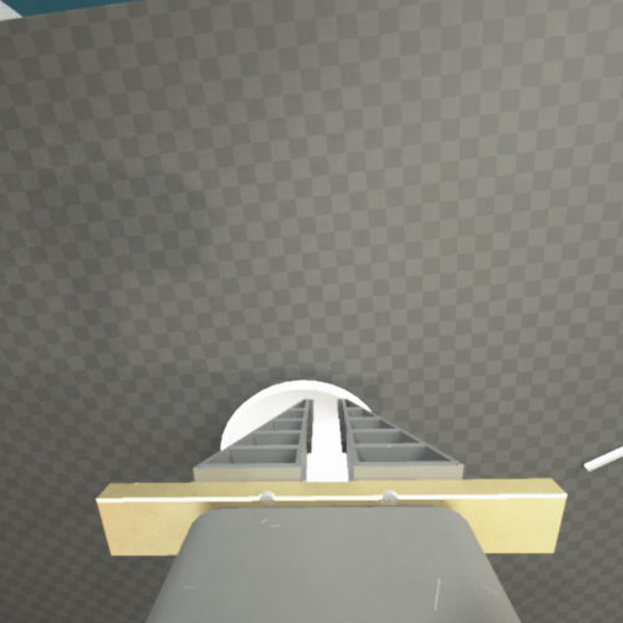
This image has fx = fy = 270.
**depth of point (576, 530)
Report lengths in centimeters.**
18.4

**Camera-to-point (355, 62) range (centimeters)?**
11.9

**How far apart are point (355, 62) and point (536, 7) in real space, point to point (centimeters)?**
7.8

